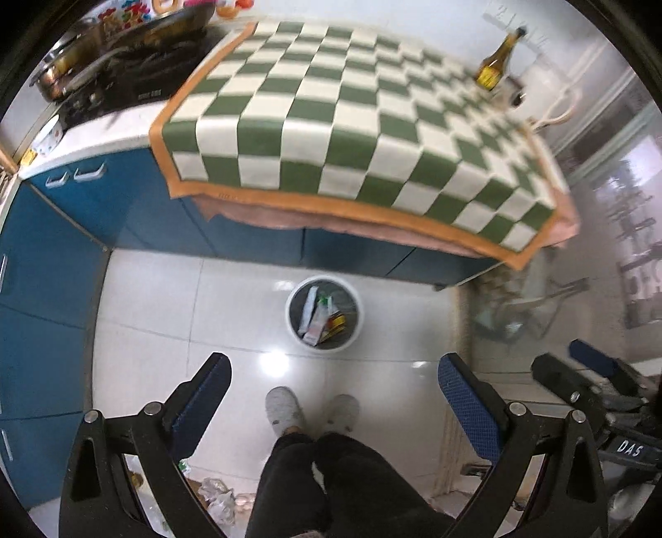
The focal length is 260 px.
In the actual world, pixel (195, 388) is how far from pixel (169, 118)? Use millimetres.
around 451 mm
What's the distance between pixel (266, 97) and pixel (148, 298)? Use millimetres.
around 1000 mm
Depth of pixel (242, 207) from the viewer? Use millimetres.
around 500 mm
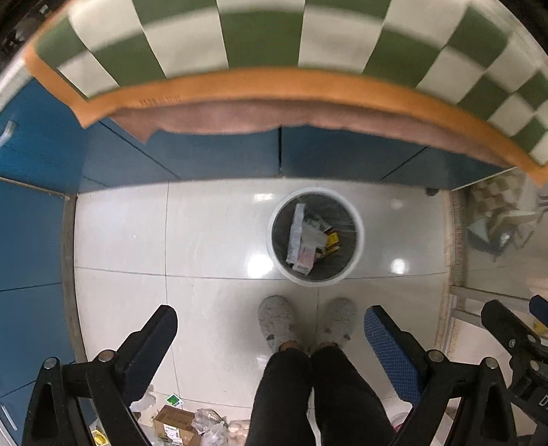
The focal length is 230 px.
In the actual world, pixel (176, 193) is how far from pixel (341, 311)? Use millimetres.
around 742 mm
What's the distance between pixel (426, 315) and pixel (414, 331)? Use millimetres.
around 86 mm
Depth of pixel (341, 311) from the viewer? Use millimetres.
around 734 mm
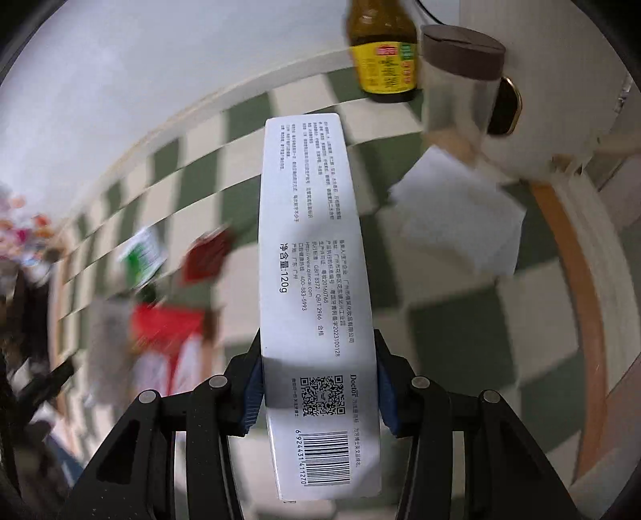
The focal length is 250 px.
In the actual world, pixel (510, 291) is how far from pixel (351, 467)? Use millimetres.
around 152 mm
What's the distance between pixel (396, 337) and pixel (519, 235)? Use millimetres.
around 129 mm
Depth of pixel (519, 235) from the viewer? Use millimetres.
around 147 mm
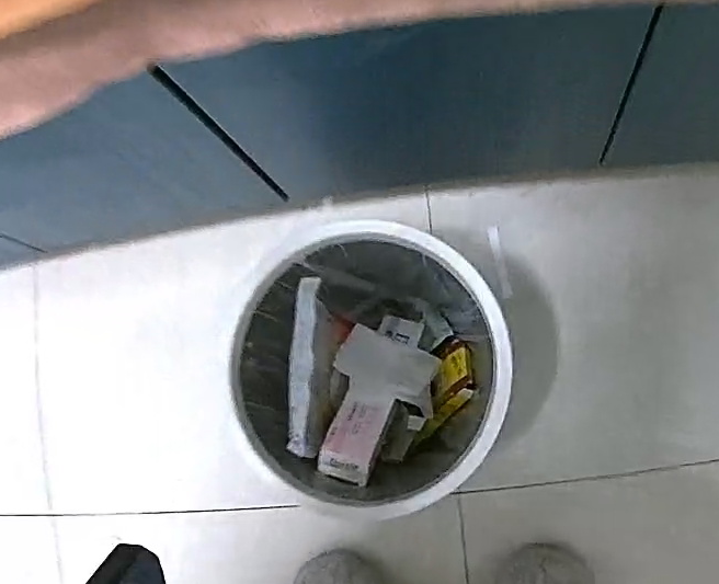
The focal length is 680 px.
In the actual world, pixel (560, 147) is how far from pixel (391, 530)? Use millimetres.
around 475 mm
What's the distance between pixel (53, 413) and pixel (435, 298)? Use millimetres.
around 574 mm
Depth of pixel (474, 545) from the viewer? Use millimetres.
around 749 mm
